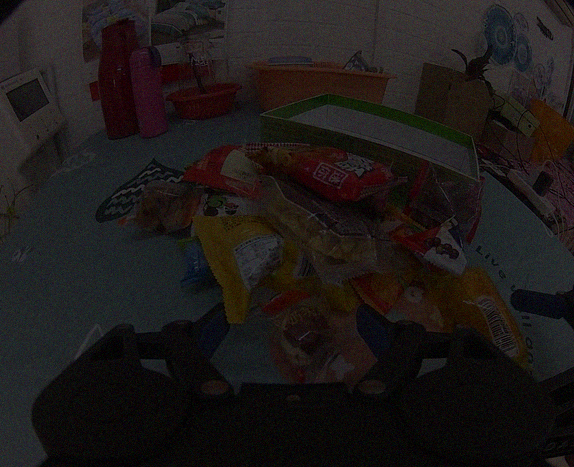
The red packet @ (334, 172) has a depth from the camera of 174 millimetres.
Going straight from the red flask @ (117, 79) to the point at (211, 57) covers 248 millimetres.
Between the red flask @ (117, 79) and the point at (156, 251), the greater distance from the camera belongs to the red flask @ (117, 79).
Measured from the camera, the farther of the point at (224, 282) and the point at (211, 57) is the point at (211, 57).
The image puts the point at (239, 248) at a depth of 158 millimetres.
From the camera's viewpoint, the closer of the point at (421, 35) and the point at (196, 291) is the point at (196, 291).
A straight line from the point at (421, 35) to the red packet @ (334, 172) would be 843 millimetres long.
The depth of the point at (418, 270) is 202 millimetres.
